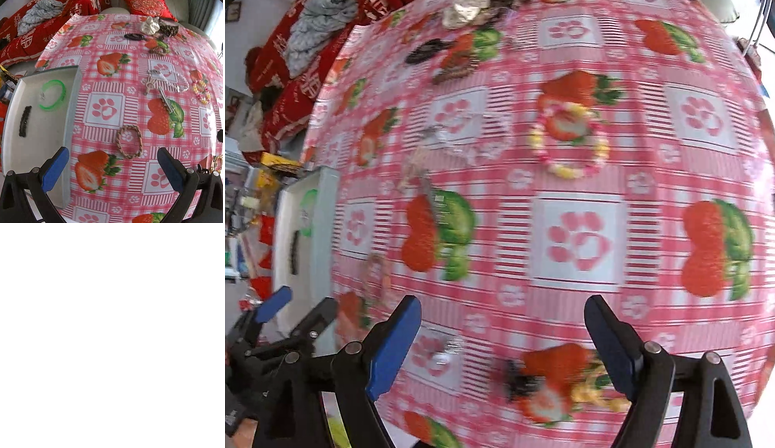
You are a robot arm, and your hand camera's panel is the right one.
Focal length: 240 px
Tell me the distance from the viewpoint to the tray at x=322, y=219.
About 259 mm
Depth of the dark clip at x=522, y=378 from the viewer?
About 157 mm
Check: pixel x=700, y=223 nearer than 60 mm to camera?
Nope
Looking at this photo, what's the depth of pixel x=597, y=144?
About 176 mm
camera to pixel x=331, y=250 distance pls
About 271 mm
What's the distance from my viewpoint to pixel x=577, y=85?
About 190 mm
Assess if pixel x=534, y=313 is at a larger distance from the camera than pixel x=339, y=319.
Nope
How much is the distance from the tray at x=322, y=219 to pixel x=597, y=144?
About 336 mm
